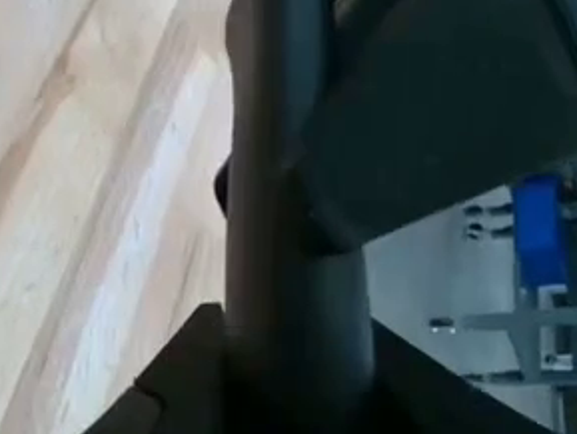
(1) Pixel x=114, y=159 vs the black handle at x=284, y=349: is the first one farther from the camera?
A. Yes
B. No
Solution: A
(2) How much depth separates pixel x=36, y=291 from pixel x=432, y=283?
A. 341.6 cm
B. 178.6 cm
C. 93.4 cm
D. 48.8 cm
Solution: A
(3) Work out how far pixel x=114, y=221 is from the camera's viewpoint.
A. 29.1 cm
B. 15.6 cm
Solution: A
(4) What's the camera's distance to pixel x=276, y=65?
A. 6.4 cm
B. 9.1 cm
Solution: B
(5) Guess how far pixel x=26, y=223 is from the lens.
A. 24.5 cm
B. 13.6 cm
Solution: A
